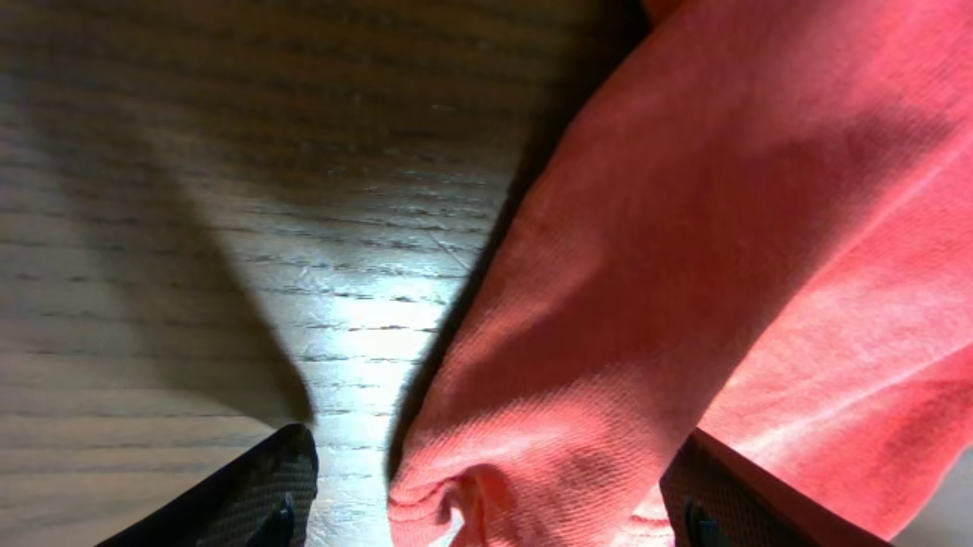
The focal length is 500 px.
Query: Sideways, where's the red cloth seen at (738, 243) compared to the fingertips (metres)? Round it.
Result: 0.04 m right.
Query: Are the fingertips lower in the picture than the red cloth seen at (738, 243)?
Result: Yes.
